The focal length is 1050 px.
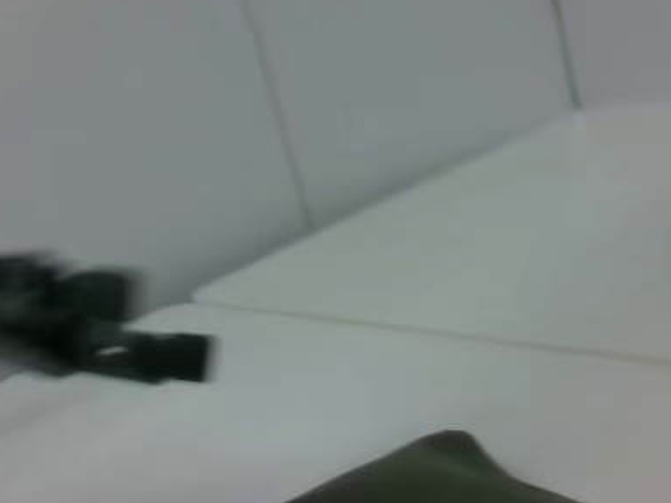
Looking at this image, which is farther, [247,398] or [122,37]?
[122,37]

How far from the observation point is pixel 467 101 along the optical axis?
4.004 feet

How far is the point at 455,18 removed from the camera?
1199 millimetres

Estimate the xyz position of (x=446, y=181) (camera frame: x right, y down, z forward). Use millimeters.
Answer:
(119, -76, 1139)

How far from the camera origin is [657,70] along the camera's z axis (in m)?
1.219

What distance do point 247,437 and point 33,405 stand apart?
0.239m

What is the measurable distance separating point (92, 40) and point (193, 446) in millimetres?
466

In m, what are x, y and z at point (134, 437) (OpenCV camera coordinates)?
(-0.126, 0.117, 0.656)

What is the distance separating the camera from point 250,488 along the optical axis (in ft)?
1.781

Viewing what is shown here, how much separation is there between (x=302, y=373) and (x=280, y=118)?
1.449 ft

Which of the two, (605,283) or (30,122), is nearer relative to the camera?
(605,283)

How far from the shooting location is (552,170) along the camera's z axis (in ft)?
3.480

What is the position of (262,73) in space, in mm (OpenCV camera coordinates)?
(-73, -180, 1054)

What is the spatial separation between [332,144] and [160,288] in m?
0.249

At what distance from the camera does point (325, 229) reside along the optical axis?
107.2 cm

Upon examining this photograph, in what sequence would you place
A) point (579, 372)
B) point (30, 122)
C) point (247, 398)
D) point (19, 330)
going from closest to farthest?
point (19, 330)
point (579, 372)
point (247, 398)
point (30, 122)

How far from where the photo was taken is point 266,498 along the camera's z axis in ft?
1.727

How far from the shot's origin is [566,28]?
1285 millimetres

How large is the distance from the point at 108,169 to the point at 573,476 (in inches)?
23.83

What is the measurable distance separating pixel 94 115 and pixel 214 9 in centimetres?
16.5

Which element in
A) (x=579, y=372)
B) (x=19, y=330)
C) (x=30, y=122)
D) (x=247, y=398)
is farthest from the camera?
(x=30, y=122)

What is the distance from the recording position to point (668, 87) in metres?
1.218

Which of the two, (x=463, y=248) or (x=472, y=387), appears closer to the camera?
(x=472, y=387)
